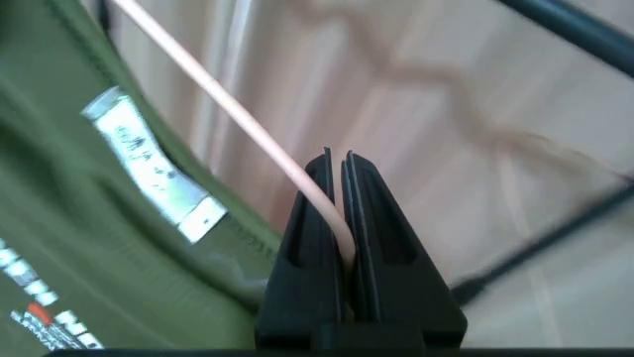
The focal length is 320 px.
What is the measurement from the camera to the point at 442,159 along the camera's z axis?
53.9 cm

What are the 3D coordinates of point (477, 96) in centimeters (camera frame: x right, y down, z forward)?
(23.3, -11.8, 45.8)

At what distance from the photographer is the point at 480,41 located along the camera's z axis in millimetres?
418

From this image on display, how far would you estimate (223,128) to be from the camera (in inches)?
29.18

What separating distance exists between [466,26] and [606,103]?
0.203 meters

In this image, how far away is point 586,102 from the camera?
1.341ft

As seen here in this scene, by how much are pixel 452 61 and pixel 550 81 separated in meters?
0.124

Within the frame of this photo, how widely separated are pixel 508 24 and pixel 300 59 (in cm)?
30.6

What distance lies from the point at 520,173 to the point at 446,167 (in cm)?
11.0

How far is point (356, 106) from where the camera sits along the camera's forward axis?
55.1 centimetres

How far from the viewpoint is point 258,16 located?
49.0 cm

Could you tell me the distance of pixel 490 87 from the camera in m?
0.444

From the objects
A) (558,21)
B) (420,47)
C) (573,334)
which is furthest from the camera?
(573,334)

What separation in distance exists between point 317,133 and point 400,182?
18.3 cm

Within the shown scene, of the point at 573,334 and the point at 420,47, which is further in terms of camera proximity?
the point at 573,334

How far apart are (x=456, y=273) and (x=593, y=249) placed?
0.240 meters

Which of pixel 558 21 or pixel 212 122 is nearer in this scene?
pixel 558 21

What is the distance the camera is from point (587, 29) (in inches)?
8.65

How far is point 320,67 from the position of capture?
1.764 ft

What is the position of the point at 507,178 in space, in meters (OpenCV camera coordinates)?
(0.307, -0.002, 0.510)

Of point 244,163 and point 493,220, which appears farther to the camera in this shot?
point 244,163

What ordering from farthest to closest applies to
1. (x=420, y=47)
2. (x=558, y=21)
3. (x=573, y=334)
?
(x=573, y=334) > (x=420, y=47) > (x=558, y=21)

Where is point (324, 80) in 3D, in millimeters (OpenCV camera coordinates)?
(15, -168, 548)
